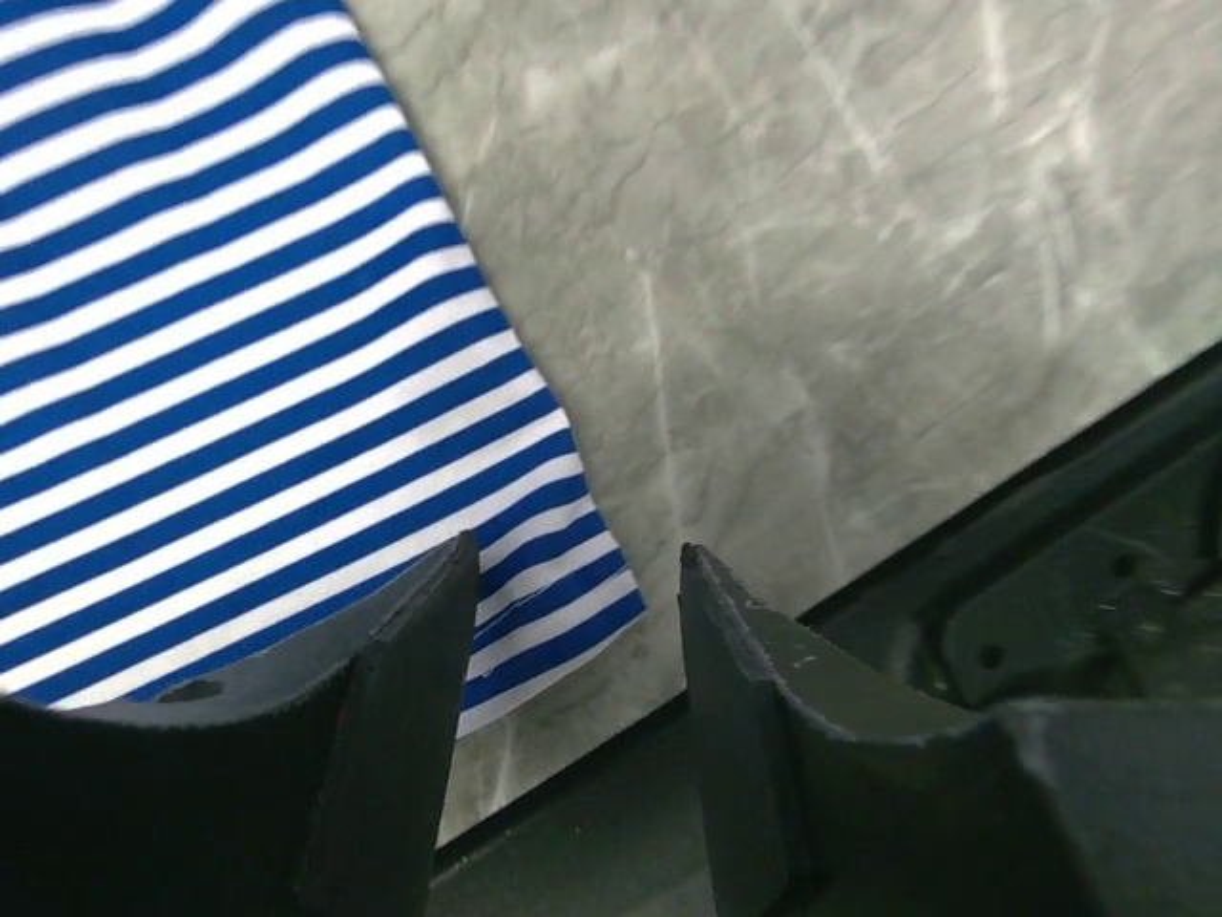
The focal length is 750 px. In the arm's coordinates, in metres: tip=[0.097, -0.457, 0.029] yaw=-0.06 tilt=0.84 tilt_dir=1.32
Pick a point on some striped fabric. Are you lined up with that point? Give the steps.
Striped fabric: at (270, 383)
Spot straight below the gripper: (567, 539)
Gap right in the image ≈ -0.061 m
Gap up in the image ≈ 0.032 m
Image right, in the arm's axes = (cos(yaw), sin(yaw)) = (cos(-0.06), sin(-0.06)) = (0.998, -0.060)
Image up, in the arm's axes = (-sin(yaw), cos(yaw)) = (0.060, 0.998)
Move = gap right * image right + gap up * image up = -0.061 * (0.998, -0.060) + 0.032 * (0.060, 0.998) = (-0.059, 0.036) m
Goal = tip + move = (0.097, -0.457) + (-0.059, 0.036) = (0.038, -0.421) m
Length of the move = sqrt((-0.059)^2 + 0.036^2) = 0.069 m
Lined up (within 0.02 m)? 0.069 >= 0.02, so no
